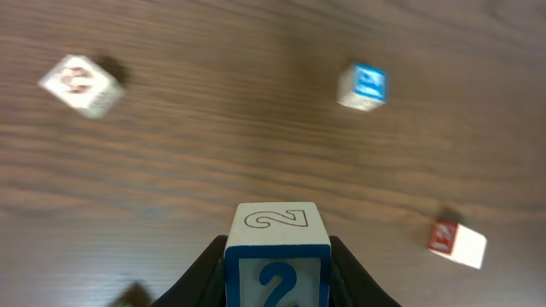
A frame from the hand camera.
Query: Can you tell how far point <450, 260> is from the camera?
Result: Roughly 276 mm.
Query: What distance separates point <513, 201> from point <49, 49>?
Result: Roughly 475 mm.
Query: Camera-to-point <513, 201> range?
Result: Roughly 303 mm.
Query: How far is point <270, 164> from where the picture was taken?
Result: Roughly 250 mm.
